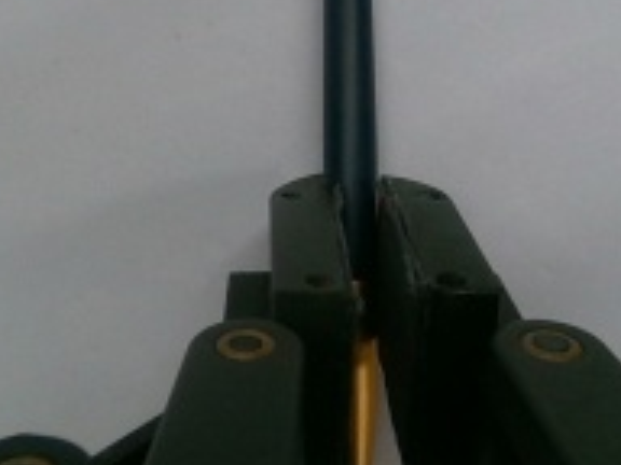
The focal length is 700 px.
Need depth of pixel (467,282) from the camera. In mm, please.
77

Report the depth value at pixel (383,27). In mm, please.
115

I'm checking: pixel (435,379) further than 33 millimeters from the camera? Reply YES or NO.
YES

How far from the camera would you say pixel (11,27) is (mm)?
114

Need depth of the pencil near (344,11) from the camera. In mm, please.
109

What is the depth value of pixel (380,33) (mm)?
115

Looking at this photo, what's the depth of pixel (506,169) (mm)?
114

